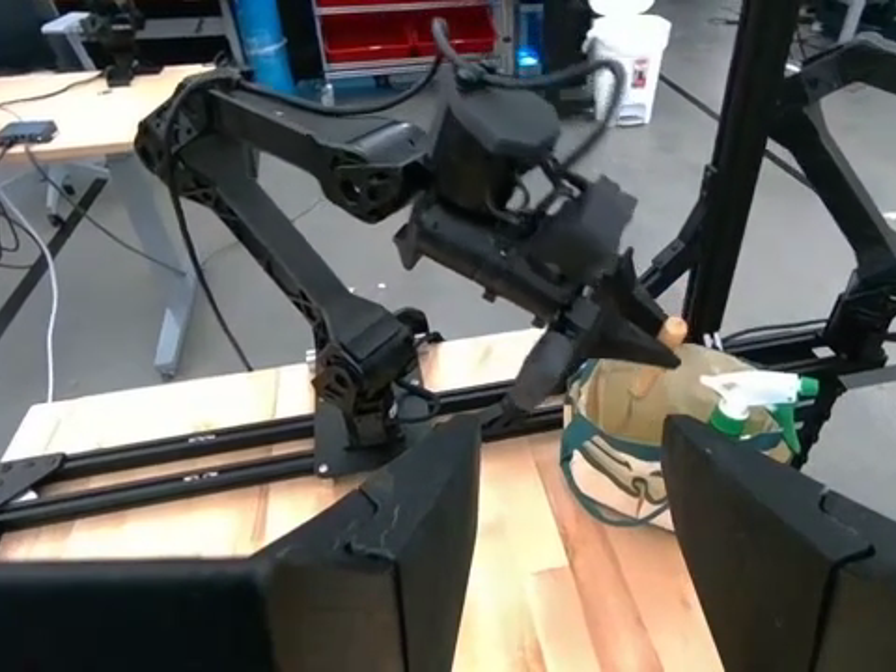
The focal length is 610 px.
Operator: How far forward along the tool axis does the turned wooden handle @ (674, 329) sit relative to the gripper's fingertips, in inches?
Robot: 12.2 inches
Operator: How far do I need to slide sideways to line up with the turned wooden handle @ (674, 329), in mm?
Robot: right: 98 millimeters
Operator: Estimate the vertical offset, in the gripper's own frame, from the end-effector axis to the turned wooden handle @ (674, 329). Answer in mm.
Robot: down: 83 millimeters
